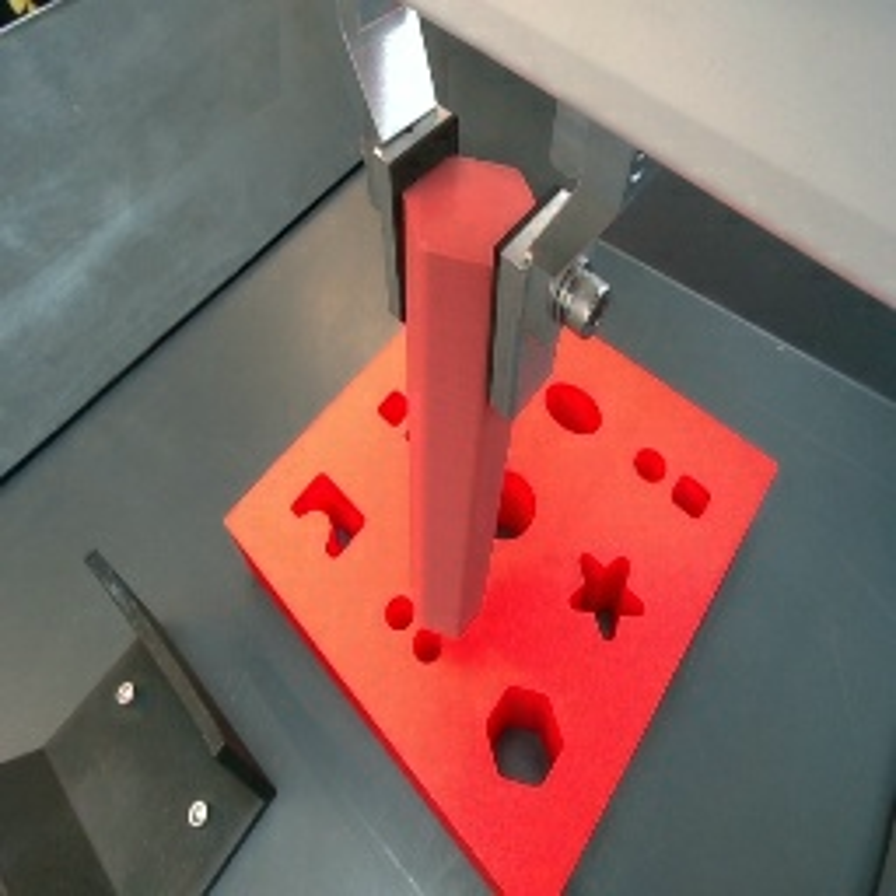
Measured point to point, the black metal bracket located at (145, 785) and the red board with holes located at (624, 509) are 29 cm apart.
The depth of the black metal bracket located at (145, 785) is 30 cm.
